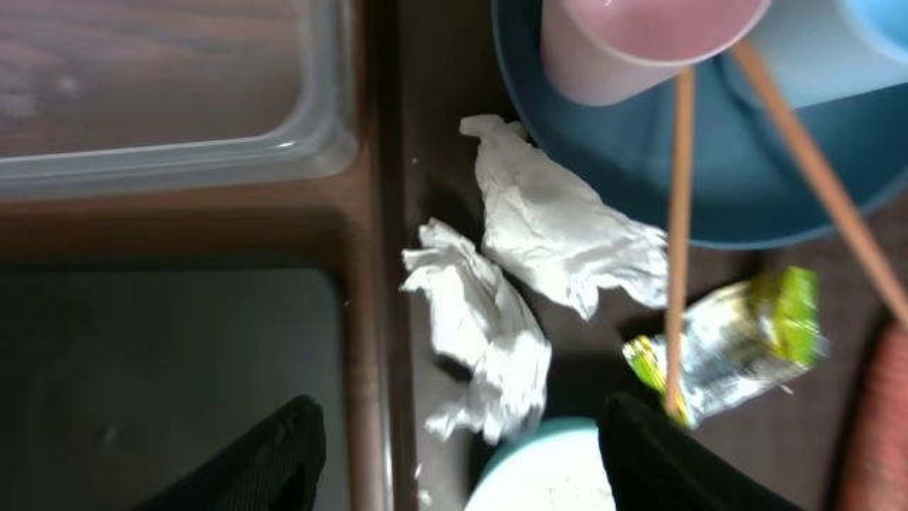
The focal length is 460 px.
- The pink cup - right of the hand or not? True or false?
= true
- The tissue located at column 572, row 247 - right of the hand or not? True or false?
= true
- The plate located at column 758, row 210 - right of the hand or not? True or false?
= true
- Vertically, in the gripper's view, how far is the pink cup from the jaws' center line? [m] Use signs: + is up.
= 0.069
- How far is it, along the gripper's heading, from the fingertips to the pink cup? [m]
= 0.098
